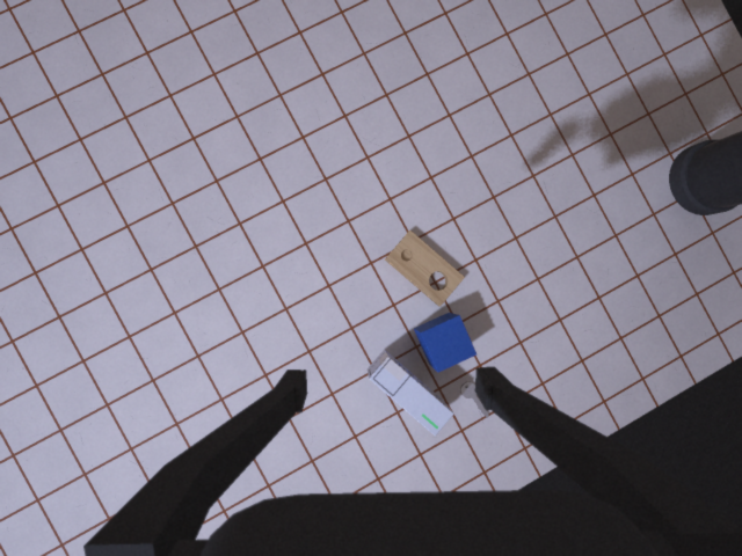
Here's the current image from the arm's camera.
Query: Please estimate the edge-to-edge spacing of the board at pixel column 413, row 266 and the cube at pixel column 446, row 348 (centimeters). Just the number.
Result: 1.2
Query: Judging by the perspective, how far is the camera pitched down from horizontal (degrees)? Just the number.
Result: 86
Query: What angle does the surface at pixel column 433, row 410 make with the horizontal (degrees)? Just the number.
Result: 0
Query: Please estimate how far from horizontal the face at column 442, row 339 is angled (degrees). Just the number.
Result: 0
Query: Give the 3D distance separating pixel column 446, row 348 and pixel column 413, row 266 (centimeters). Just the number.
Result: 10.0
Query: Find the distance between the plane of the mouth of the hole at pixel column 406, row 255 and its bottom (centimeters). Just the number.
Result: 0.5
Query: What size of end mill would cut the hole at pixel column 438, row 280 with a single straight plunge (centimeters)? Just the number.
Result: 2.2
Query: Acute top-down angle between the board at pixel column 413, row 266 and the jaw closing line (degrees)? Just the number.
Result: 41
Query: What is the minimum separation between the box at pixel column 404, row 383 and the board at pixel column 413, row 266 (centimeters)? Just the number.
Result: 8.0
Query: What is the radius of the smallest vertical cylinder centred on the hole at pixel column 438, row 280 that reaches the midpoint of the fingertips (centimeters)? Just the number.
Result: 9.8
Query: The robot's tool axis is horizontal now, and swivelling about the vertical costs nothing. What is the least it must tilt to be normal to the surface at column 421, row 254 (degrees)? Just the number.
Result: 90
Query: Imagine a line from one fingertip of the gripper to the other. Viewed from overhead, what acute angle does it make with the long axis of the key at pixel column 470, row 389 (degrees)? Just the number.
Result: 56
